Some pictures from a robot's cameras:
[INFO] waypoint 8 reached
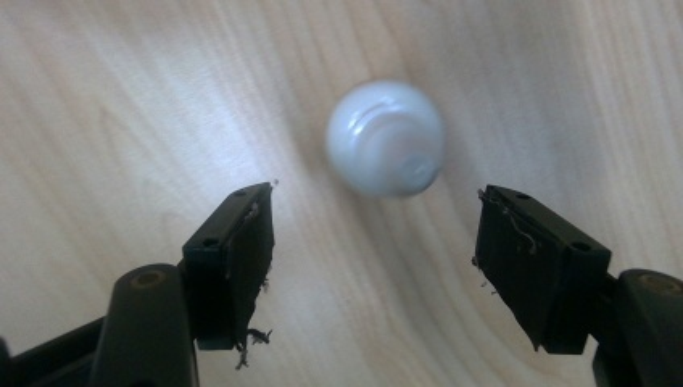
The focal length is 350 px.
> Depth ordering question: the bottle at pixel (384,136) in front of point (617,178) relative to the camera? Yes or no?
Yes.
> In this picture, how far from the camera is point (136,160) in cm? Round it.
Roughly 14 cm.
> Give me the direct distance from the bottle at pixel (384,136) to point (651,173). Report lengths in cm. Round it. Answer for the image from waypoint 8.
Roughly 12 cm.
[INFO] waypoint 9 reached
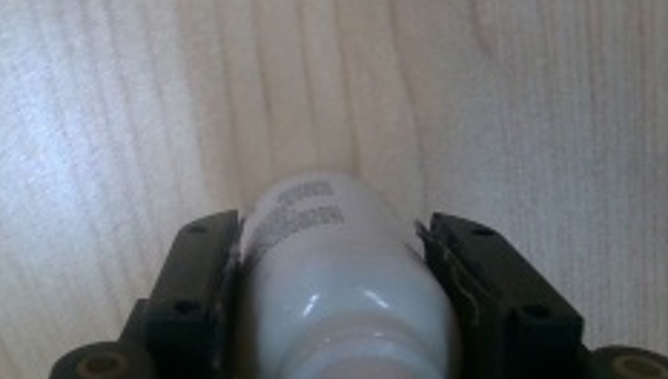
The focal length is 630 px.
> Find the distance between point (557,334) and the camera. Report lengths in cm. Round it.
Roughly 7 cm.
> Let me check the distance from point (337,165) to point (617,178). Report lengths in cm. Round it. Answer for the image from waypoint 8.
Roughly 12 cm.
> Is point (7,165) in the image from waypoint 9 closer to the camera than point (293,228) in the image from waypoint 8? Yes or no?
Yes.
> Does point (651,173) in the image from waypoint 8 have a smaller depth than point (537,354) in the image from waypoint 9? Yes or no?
No.
